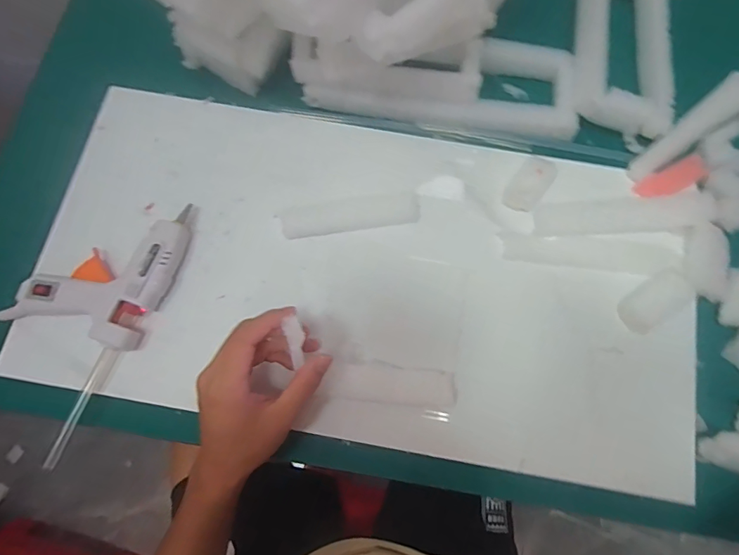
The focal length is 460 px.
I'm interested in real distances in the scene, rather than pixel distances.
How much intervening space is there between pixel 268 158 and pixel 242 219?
0.229ft

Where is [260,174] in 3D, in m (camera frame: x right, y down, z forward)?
(-0.105, -0.099, 0.464)

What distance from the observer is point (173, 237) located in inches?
16.61

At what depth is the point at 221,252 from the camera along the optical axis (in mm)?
438

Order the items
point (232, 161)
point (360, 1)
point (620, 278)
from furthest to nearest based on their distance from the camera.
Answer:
point (232, 161) > point (620, 278) > point (360, 1)

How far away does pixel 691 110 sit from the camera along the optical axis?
1.490ft

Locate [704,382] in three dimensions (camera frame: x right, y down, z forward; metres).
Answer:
(0.291, 0.091, 0.376)

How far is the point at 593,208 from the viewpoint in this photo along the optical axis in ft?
1.38

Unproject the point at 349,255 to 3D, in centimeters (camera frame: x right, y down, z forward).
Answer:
(-1.8, -2.0, 43.6)

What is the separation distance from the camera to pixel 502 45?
444mm

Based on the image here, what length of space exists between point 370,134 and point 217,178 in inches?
6.15

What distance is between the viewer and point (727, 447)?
13.62 inches

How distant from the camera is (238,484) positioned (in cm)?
35.0

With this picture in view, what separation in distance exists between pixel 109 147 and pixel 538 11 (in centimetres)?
47.2

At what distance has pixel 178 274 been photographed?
1.421 ft

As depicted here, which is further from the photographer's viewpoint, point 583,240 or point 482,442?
point 583,240

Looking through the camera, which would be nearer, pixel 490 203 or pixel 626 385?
pixel 626 385

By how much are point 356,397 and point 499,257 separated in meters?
0.18

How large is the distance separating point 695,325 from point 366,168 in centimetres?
33.4

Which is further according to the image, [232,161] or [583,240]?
[232,161]

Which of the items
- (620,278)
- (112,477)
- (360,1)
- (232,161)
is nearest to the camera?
(360,1)

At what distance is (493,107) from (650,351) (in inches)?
10.75

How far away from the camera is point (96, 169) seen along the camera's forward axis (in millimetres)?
476
